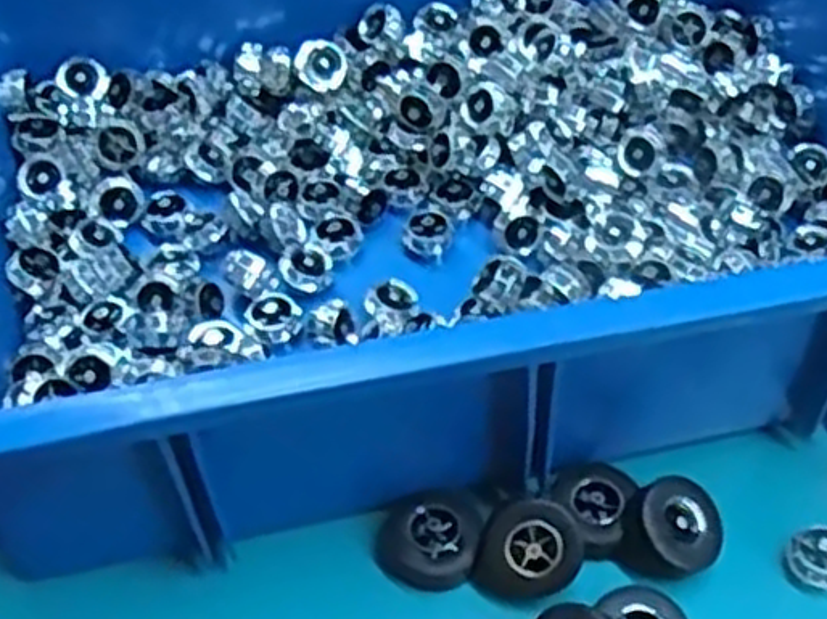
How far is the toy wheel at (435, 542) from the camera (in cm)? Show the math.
Edge pixels: (374, 539), (480, 539)
Physical size ≈ 4.1 cm
Apparent size = 480 − 374 = 106 px
Focal length ≈ 1100 px
Distance from the camera = focal length × physical size / apparent size = 1100 × 4.1 / 106 = 42.5 cm
